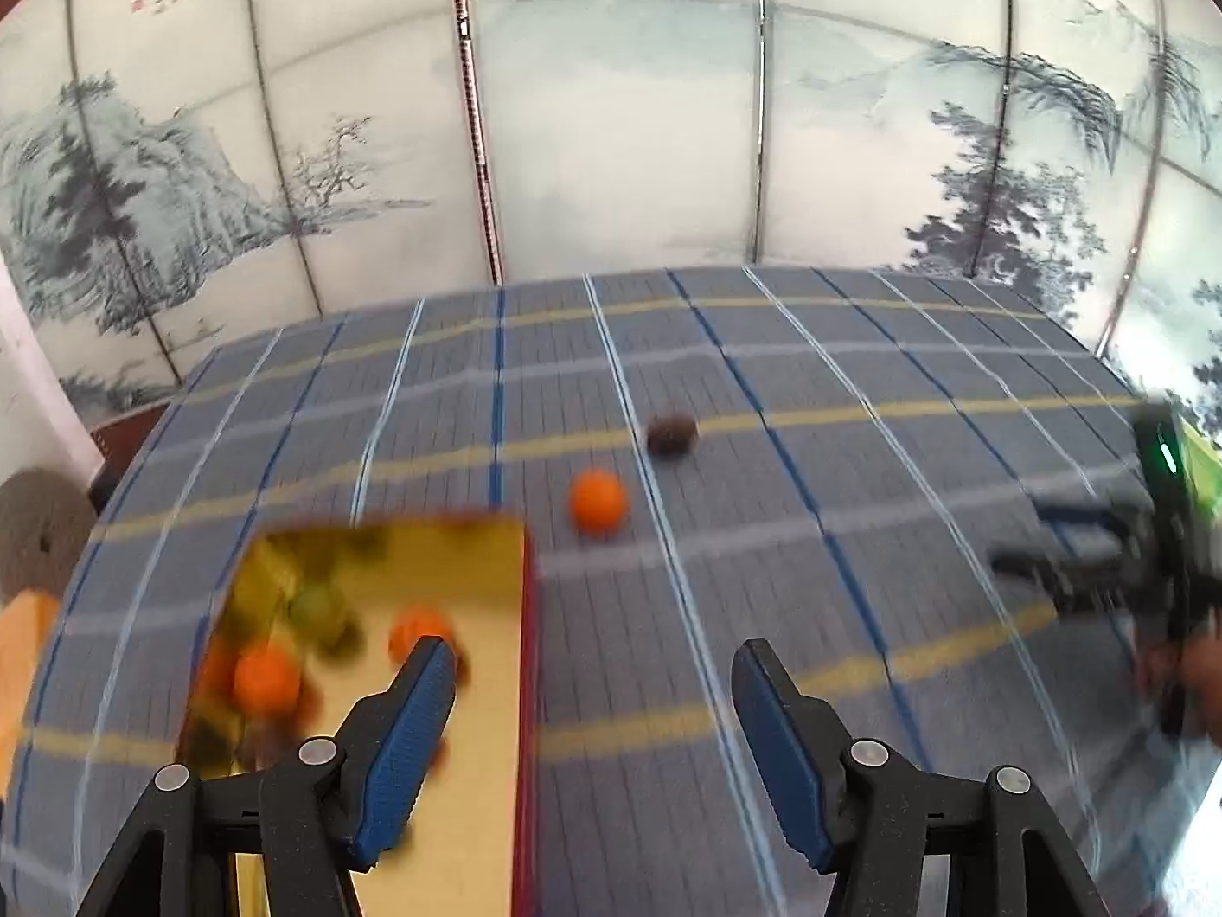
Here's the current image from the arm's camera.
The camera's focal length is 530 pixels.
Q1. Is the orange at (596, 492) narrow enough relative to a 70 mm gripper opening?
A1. Yes

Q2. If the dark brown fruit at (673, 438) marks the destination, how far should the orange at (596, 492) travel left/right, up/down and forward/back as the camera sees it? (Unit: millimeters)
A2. 53 mm right / 38 mm up / 43 mm forward

